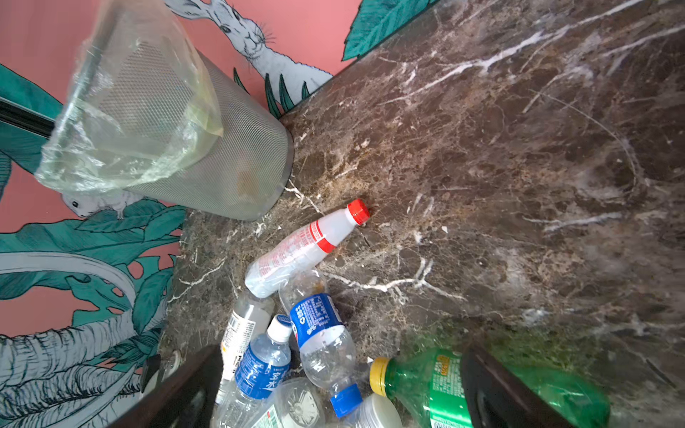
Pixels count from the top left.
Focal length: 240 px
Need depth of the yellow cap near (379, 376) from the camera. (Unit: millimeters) About 223 mm from the camera.
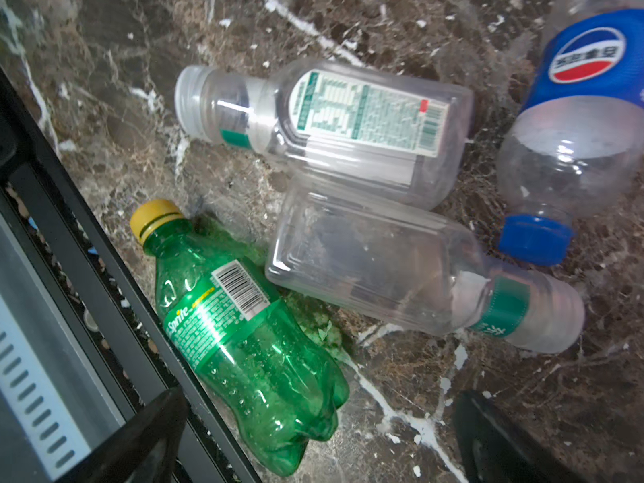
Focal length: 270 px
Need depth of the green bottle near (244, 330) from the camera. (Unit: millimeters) About 135 mm from the camera.
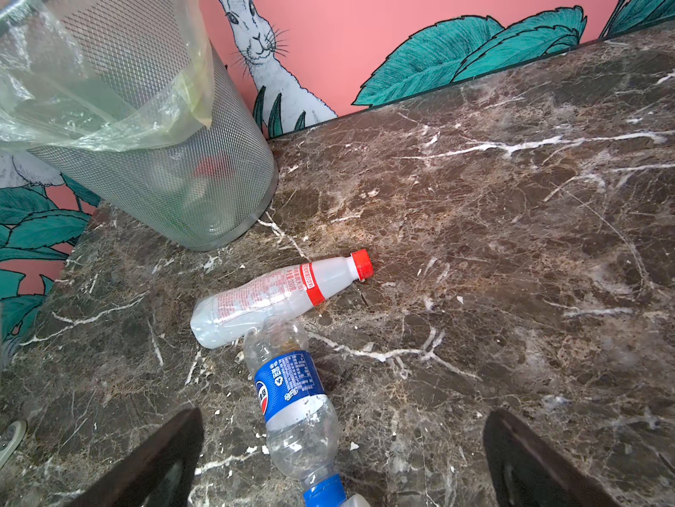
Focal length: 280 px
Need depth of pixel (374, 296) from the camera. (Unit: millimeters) About 315 mm from the camera.
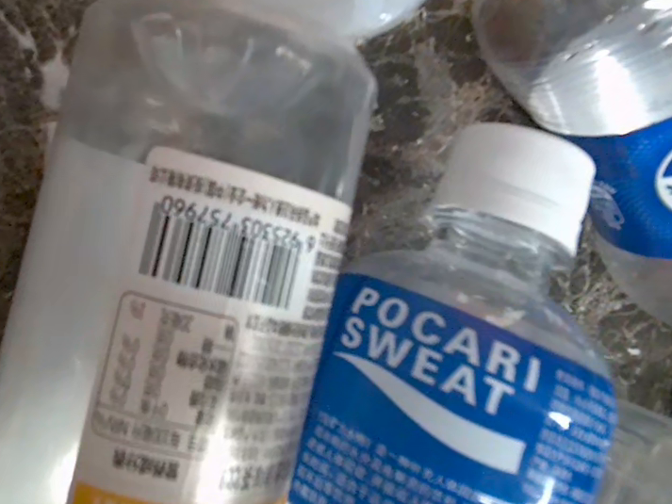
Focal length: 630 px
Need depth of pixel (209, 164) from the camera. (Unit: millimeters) About 93 mm from the camera.
